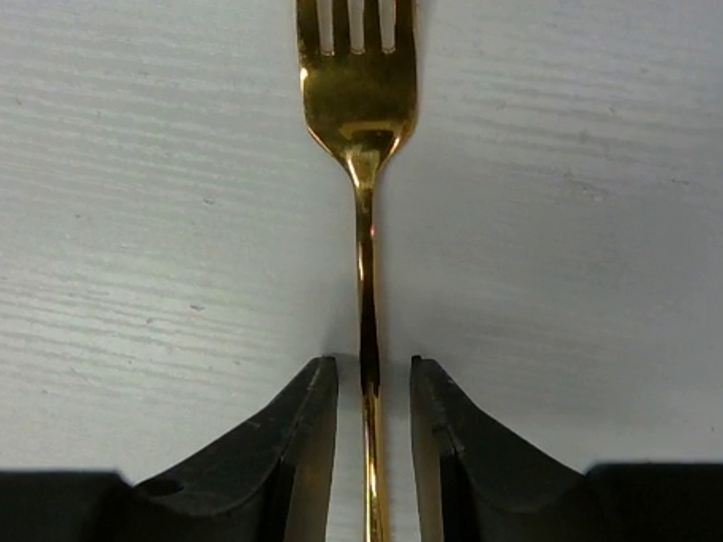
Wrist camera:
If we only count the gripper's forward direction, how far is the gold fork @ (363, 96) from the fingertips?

2.9cm

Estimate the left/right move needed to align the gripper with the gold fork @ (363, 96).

left 0.2cm

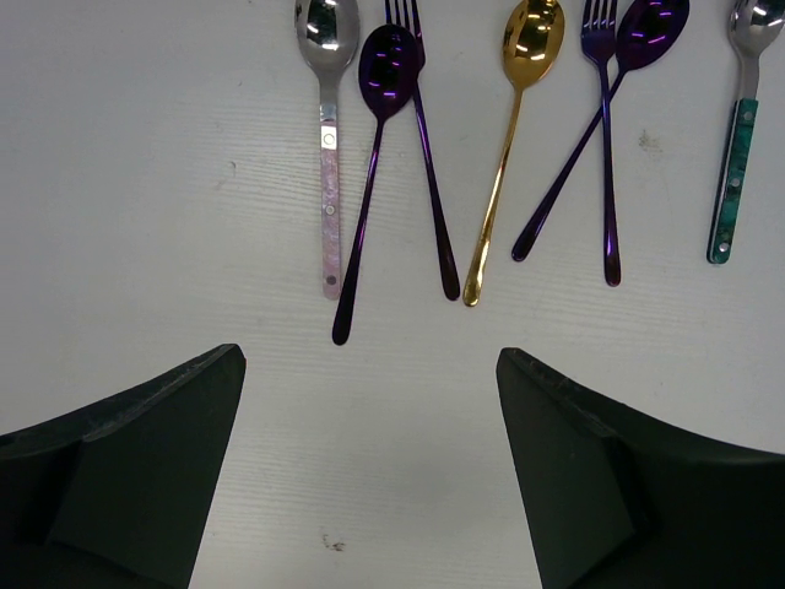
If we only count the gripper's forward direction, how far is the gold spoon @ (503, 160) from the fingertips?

20.0cm

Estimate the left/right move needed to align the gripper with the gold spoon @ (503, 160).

right 8.3cm

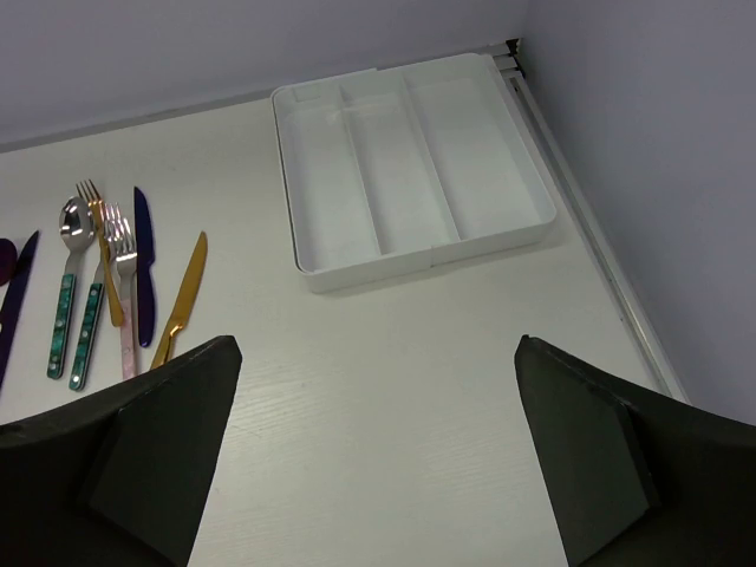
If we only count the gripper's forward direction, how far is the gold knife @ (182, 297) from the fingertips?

22.4cm

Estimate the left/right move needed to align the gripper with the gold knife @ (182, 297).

left 20.2cm

